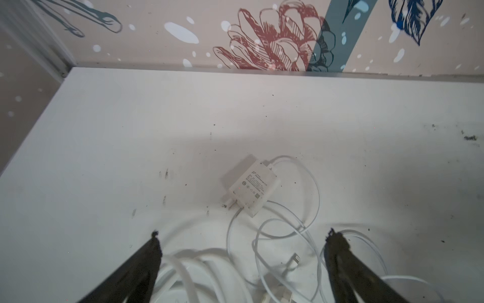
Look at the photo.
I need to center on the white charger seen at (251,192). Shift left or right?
right
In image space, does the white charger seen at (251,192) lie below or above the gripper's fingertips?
above
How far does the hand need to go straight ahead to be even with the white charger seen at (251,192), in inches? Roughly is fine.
approx. 4 inches
